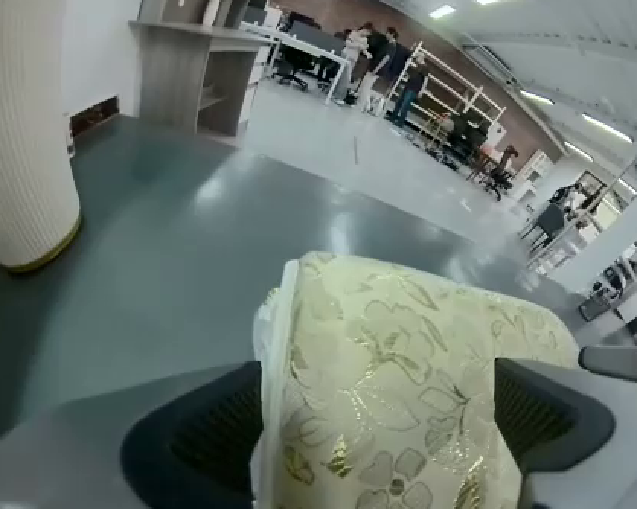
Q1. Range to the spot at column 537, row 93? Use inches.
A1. Somewhere near 118.8 in.

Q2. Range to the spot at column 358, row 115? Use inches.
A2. Somewhere near 151.7 in.

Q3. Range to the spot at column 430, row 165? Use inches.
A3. Somewhere near 133.9 in.

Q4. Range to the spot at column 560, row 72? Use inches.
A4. Somewhere near 78.3 in.

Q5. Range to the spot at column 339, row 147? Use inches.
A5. Somewhere near 92.7 in.

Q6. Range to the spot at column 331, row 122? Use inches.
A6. Somewhere near 113.2 in.

